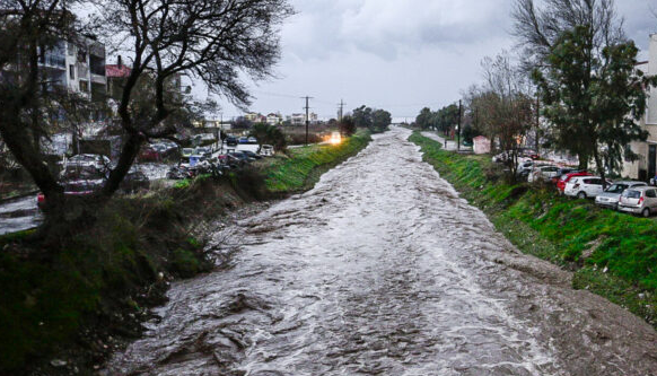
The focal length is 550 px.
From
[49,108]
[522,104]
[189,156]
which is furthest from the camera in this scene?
[189,156]

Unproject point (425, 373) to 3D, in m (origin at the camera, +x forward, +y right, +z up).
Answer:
(12.16, 2.16, -4.08)

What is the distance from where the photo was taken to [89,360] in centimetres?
1301

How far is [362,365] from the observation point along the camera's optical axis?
1271 cm

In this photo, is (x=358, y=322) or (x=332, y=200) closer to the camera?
(x=358, y=322)

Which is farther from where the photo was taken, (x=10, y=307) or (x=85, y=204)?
(x=85, y=204)

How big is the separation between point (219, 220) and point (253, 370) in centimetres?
1733

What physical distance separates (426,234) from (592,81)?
40.7 ft

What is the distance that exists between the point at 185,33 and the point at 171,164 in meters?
16.8

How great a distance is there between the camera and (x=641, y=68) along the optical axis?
41487 millimetres

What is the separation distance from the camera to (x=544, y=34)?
3754 cm

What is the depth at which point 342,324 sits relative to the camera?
15.2 metres

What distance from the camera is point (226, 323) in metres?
15.4

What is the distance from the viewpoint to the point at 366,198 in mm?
38091

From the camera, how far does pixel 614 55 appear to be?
87.6ft

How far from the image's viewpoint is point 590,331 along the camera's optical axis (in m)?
14.0

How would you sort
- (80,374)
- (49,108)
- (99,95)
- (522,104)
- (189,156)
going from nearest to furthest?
(80,374), (49,108), (99,95), (522,104), (189,156)

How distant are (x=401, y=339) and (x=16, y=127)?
1075cm

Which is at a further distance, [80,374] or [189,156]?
[189,156]

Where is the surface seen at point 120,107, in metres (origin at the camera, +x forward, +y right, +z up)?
(18.83, -6.72, 2.64)

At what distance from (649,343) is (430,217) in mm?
17577

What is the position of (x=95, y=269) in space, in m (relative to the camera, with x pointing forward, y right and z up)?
(15.90, -6.25, -2.18)

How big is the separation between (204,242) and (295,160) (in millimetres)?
29018
